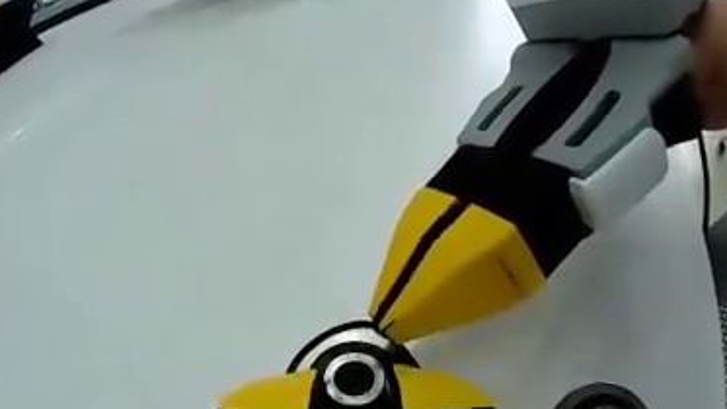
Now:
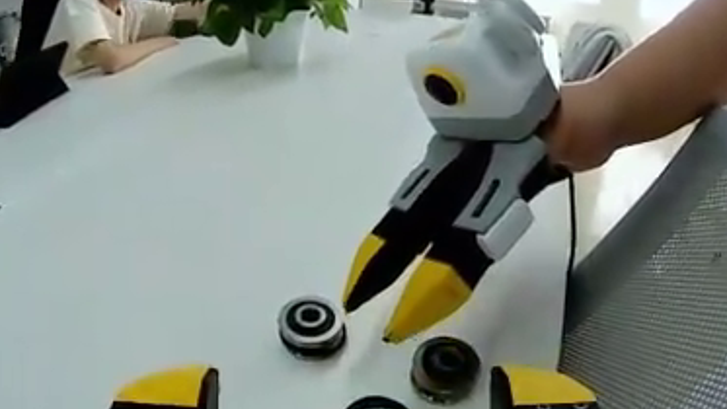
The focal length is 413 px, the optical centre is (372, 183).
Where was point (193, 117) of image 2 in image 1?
[175, 50]
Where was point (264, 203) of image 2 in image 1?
[263, 151]
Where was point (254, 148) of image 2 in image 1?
[249, 78]
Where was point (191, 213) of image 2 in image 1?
[159, 174]
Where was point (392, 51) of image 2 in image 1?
out of view
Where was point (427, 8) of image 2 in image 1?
out of view
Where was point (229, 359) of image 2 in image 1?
out of view
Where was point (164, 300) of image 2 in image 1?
[111, 327]
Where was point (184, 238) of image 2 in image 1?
[145, 216]
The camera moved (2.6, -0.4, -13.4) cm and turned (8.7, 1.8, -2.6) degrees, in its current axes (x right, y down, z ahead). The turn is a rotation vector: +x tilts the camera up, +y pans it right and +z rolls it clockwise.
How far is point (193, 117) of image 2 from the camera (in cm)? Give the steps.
Match in image 1: (175, 50)
Lens distortion: too large to triangulate
Estimated depth ≈ 60.3 cm
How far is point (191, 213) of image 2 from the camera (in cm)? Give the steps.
Match in image 1: (159, 174)
Lens distortion: too large to triangulate
Estimated depth ≈ 38.1 cm
